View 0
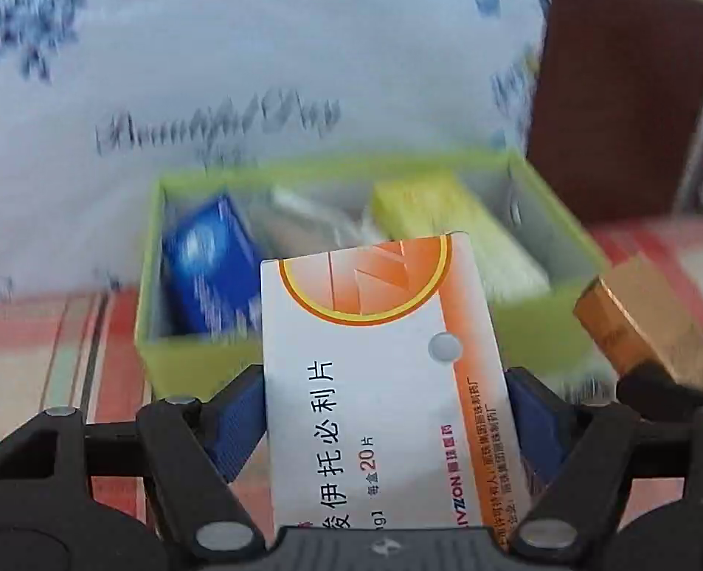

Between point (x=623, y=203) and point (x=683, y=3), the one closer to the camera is point (x=683, y=3).
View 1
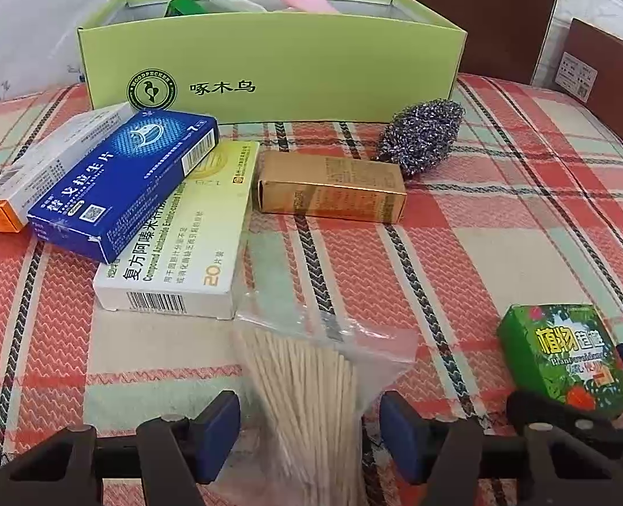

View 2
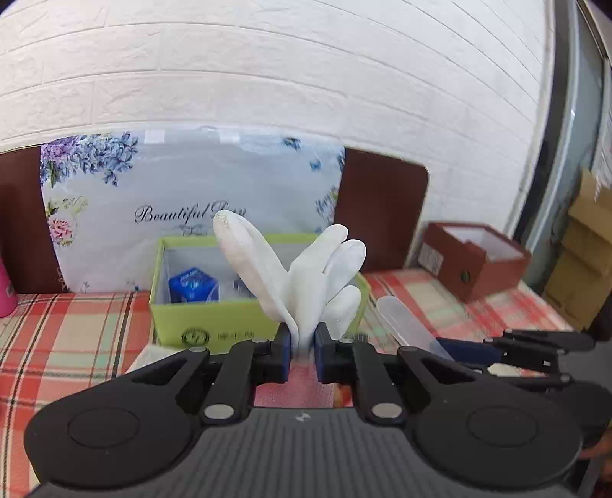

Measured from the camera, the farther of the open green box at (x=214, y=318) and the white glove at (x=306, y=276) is the open green box.
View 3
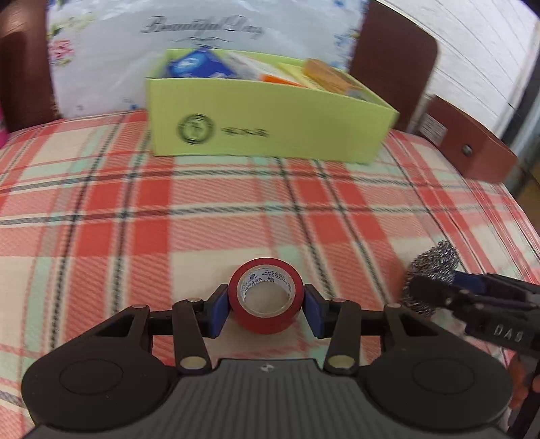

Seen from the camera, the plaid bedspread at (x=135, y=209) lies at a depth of 19.3 cm.
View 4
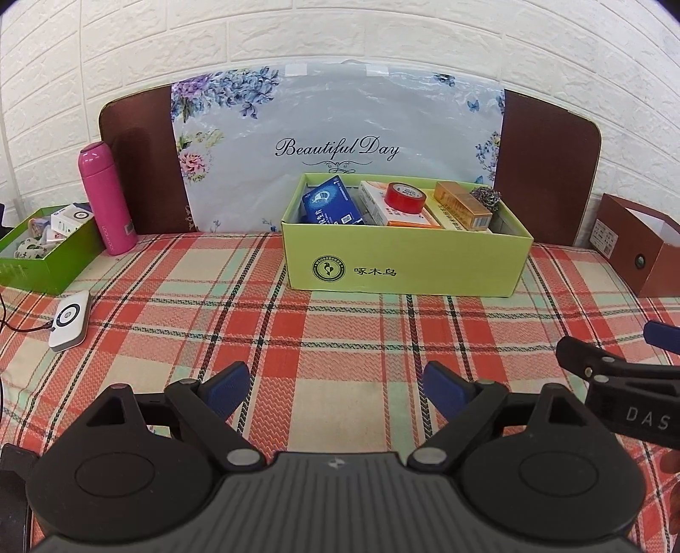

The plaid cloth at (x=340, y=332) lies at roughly 31.7 cm from the camera.
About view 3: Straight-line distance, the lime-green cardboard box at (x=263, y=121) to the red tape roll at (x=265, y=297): 17.1 cm.
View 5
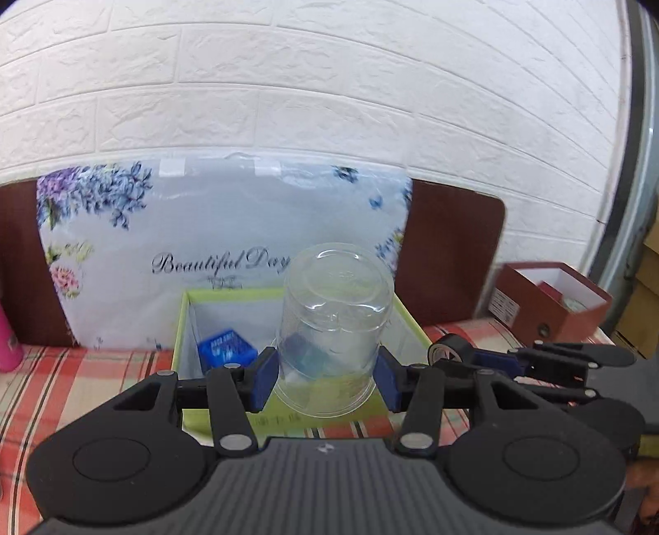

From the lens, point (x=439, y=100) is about 34.8 cm away.
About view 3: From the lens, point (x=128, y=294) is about 14.9 cm away.
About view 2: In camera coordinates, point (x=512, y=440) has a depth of 4.0 cm.
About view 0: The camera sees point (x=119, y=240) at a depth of 39.6 cm.
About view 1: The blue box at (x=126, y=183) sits 19.7 cm from the camera.
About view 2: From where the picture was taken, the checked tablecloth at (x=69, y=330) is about 30.2 cm away.
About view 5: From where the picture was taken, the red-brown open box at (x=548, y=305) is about 42.2 cm away.
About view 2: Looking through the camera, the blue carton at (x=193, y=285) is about 36.6 cm away.
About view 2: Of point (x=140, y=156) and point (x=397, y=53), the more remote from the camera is point (x=397, y=53).
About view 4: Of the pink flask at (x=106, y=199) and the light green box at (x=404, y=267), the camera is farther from the pink flask.
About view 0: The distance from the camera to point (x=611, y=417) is 9.4 cm.
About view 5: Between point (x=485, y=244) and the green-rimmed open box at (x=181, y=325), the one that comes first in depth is the green-rimmed open box at (x=181, y=325).
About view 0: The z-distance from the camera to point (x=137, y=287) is 42.4 cm.
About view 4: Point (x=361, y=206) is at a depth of 38.0 cm.
